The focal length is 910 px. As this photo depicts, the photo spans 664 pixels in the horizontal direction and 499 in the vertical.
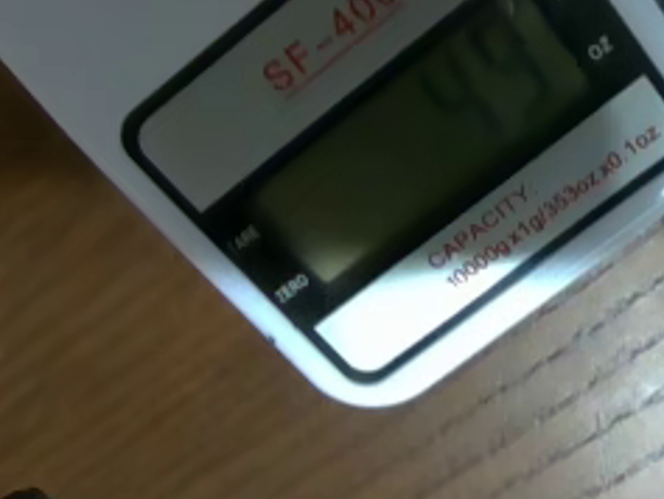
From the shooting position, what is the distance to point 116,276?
17.1 cm

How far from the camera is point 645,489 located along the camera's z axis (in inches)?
6.49

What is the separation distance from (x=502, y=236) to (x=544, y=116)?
0.066 ft

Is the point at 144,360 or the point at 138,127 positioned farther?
the point at 144,360

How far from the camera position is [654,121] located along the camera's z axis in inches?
5.17

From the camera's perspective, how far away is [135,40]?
0.445 feet

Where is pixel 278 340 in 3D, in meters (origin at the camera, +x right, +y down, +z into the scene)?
(-0.008, 0.014, 0.150)

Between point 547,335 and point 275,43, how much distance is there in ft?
0.229

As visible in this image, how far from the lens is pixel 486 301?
144 mm

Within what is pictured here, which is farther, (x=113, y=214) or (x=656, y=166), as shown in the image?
(x=113, y=214)

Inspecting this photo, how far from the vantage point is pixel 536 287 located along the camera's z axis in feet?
0.467

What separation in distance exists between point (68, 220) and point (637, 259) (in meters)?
0.099

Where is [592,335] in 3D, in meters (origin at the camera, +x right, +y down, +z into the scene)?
(0.047, 0.015, 0.159)

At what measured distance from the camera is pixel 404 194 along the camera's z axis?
0.139 meters

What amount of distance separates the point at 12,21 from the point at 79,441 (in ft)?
0.264

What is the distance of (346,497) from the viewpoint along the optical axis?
176 millimetres

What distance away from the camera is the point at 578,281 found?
15.6 centimetres

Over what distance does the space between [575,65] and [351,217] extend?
0.041m

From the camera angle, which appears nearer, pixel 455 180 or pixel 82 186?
pixel 455 180

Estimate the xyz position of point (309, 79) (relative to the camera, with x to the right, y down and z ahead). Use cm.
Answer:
(-0.3, -2.5, 13.5)

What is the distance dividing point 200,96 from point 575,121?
5.5cm
